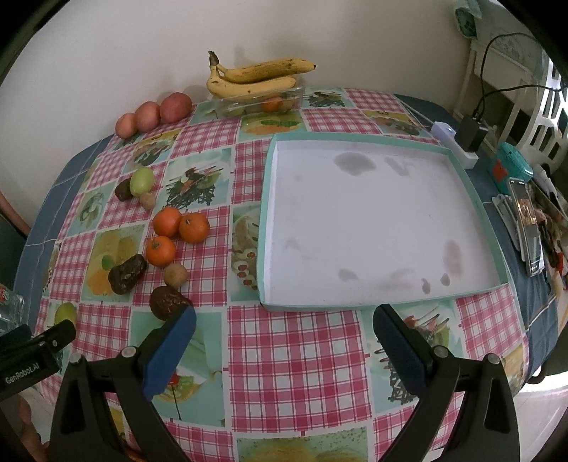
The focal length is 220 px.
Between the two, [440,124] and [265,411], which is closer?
[265,411]

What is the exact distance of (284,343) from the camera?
18.5 cm

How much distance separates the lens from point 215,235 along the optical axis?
24.8 cm

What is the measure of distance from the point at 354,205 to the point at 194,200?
8.27 inches

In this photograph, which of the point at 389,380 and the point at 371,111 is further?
the point at 371,111

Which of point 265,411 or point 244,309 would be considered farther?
point 244,309

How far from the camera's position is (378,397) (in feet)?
0.488

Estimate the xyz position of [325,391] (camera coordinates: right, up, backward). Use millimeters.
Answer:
(38, -129, -158)

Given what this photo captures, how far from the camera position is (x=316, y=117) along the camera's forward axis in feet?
1.173

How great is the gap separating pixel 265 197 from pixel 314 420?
0.747 ft

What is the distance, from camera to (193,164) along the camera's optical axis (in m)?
0.317

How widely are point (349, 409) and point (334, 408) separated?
0.014 m

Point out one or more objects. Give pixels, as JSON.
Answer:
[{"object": "charger", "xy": [470, 133]}]

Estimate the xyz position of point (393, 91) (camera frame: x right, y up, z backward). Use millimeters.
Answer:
(309, 424, -438)

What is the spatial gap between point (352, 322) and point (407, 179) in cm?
21.8

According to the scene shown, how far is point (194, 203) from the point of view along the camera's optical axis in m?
0.276

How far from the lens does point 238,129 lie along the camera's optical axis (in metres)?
0.348

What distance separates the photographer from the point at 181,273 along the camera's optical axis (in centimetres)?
20.6
